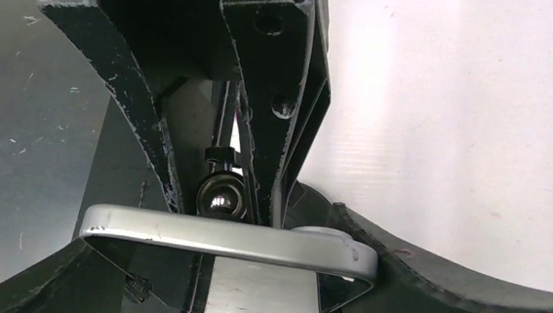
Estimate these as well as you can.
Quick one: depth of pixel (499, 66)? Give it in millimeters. It's about 397 millimeters away.
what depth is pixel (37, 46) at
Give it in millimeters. That's 496 millimeters.
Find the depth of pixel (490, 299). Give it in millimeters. 70 millimeters, roughly.
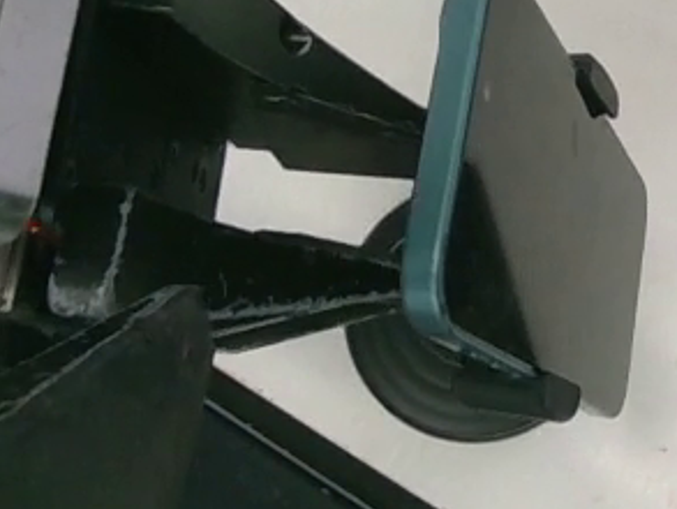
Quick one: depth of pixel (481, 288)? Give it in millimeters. It's about 178 millimeters away.
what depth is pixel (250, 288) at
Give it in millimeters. That's 205 millimeters.
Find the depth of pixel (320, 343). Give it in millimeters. 481 millimeters, roughly.
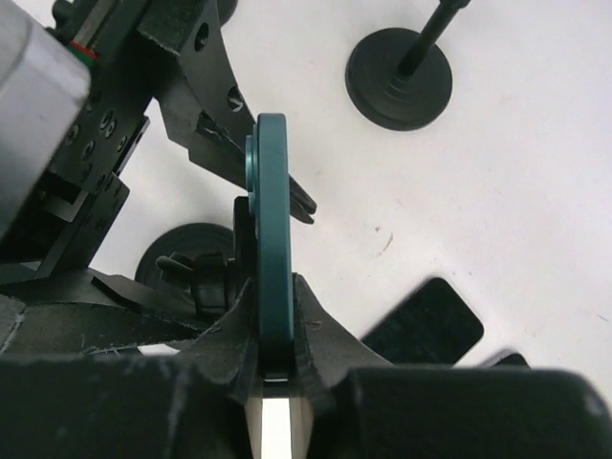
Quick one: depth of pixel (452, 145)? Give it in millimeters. It's about 435 millimeters away.
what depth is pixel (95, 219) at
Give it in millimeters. That's 152 millimeters.
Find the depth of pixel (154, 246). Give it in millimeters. 362 millimeters, roughly.
